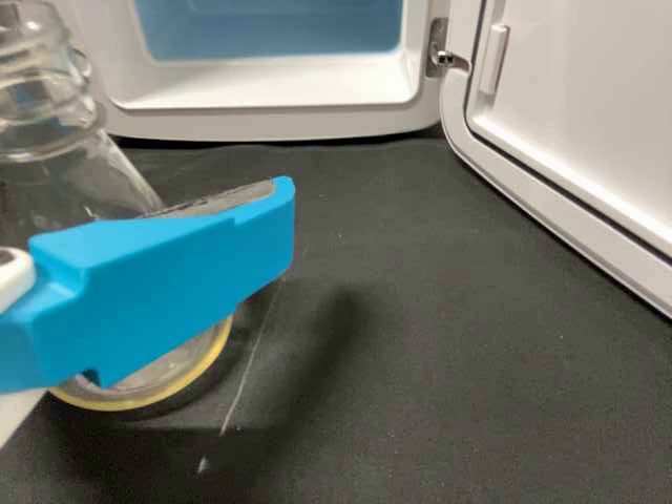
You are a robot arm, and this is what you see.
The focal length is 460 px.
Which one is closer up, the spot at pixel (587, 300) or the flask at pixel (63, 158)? the flask at pixel (63, 158)
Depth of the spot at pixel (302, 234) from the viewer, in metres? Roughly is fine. 0.28 metres
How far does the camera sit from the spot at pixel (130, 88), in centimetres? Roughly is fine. 35 centimetres
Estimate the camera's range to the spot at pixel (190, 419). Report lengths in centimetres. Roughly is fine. 19 centimetres
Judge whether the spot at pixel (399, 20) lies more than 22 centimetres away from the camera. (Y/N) Y
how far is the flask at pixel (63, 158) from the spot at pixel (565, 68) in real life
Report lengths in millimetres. 221 millimetres
